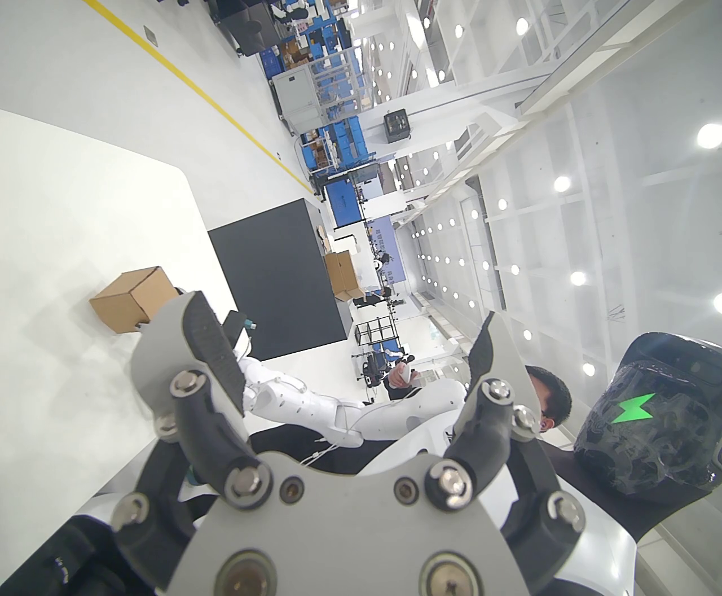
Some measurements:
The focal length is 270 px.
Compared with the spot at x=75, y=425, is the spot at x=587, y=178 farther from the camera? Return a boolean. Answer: true
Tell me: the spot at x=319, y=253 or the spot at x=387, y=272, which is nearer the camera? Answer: spot at x=319, y=253
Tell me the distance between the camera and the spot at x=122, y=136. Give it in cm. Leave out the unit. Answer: 141
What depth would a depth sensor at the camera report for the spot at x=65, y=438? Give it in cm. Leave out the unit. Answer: 35
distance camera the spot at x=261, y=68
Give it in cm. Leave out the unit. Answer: 490
